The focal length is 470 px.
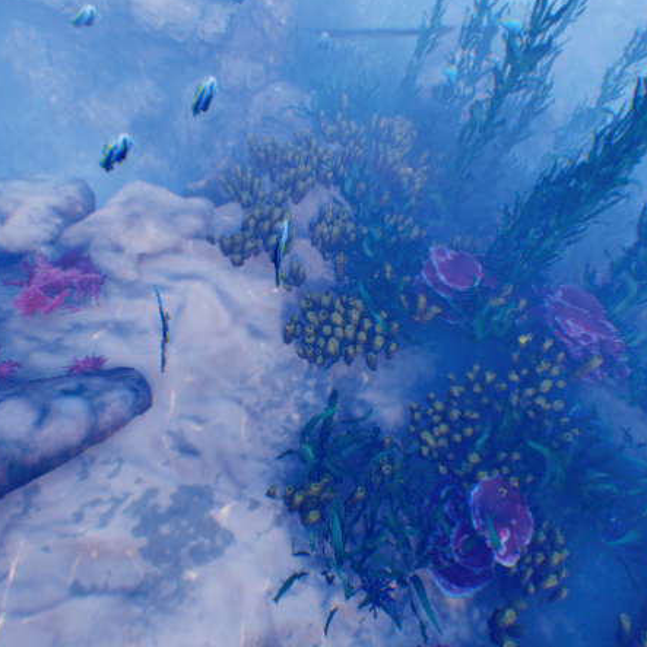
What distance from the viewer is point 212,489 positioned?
6.38m

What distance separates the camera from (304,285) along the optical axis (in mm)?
8692

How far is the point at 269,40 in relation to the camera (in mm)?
14369

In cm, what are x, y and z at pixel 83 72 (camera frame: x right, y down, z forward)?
(-801, -844, 1580)

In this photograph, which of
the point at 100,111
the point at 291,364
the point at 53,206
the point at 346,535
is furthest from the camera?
the point at 100,111

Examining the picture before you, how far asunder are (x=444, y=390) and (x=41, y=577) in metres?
5.98

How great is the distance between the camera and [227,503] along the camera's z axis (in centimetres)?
633

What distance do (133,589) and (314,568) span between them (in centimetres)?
218

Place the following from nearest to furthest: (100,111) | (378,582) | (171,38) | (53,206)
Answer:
(378,582)
(53,206)
(171,38)
(100,111)

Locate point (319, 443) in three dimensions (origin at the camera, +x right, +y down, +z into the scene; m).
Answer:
(-0.05, 1.81, 7.09)

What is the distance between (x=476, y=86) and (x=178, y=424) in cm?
1430

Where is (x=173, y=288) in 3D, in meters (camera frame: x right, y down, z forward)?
(-2.55, -0.60, 8.01)

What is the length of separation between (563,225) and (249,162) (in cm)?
752

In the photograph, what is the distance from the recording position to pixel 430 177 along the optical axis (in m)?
11.3

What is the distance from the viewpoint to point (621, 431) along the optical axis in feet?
24.8

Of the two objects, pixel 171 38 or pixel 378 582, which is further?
pixel 171 38

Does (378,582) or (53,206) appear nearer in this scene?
(378,582)

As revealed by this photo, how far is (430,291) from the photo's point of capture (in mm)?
8315

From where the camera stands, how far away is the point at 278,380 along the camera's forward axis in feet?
25.4

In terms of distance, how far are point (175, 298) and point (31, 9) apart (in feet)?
41.4

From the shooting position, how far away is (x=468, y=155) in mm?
9225

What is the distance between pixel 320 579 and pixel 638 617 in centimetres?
420

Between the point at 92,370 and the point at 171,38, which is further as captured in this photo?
the point at 171,38
